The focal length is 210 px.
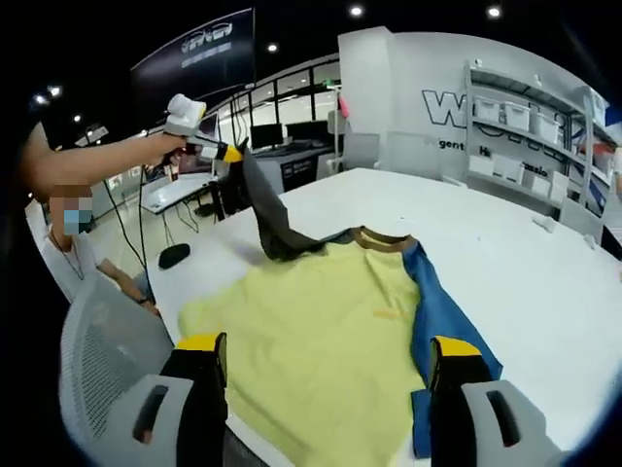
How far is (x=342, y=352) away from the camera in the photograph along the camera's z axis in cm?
23.0

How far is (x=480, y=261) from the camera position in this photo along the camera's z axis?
35.7 centimetres

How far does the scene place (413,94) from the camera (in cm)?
193.0

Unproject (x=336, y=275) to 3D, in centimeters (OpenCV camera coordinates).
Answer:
(2.5, 5.7, 35.8)

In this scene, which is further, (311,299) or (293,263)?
(293,263)

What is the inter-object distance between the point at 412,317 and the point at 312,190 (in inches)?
26.30

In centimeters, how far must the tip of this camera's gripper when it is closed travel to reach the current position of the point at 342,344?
13.5

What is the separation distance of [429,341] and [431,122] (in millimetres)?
2725

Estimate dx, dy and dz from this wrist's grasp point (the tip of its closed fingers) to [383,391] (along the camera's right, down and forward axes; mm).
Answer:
(56, 109, 50)

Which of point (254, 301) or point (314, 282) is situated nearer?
point (254, 301)

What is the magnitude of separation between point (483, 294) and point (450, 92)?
8.792 feet

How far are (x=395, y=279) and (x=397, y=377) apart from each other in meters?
0.171

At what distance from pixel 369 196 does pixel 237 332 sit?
62.7 cm

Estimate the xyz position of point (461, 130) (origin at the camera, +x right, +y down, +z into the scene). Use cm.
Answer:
(168.9, -136.8, 180.2)

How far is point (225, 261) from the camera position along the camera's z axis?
1.381 feet

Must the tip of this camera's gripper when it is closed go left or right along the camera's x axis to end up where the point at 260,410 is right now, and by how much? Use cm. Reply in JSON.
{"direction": "left", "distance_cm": 7.8}

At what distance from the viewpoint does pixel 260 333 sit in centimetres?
25.9

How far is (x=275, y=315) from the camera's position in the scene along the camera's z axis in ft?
0.941

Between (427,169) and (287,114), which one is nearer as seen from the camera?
(427,169)

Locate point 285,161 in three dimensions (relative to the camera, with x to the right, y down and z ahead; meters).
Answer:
(-0.418, -0.918, 2.174)

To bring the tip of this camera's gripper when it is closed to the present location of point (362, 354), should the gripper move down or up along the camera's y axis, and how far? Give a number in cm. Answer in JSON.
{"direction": "down", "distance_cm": 8.2}

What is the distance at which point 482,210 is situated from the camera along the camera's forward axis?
0.597m

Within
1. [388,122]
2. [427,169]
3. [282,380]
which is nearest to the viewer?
[282,380]

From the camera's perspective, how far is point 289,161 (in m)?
2.207

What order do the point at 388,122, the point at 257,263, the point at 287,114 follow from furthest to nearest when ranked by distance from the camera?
the point at 287,114, the point at 388,122, the point at 257,263

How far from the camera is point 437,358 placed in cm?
7.5

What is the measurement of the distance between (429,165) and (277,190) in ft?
5.453
